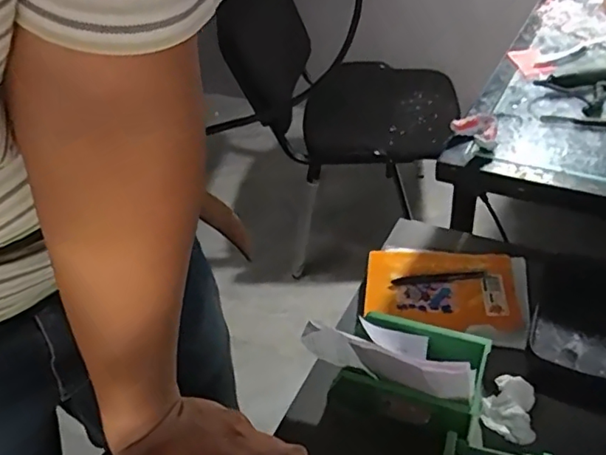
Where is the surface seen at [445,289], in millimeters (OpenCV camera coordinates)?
(197, 86, 752)

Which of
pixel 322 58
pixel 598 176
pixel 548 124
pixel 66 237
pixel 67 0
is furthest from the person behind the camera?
pixel 322 58

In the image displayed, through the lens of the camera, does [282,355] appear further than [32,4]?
Yes

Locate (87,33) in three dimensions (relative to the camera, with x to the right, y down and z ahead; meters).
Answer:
(-0.095, -0.085, 0.248)

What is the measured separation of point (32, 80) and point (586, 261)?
26.97 inches

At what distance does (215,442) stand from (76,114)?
10.45 inches

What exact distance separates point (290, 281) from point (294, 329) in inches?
6.99

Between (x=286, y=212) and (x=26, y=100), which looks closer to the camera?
(x=26, y=100)

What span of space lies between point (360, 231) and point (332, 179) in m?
0.170

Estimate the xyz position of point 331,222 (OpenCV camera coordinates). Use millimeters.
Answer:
(89, -15, 1681)

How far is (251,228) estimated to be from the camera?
160.5cm

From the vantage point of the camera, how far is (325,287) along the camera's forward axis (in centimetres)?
153.6

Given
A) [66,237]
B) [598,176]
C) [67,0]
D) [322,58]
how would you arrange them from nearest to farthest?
[67,0]
[66,237]
[598,176]
[322,58]

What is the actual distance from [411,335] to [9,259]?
422 millimetres

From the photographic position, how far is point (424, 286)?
0.763m

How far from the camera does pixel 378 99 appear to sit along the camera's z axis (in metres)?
1.423

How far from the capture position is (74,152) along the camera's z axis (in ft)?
0.920

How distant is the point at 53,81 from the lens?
260 millimetres

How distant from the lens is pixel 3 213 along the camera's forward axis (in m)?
0.346

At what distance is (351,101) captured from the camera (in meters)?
1.424

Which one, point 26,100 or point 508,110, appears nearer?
point 26,100

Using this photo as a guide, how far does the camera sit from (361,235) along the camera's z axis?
5.195 ft

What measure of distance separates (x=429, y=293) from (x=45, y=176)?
564 mm
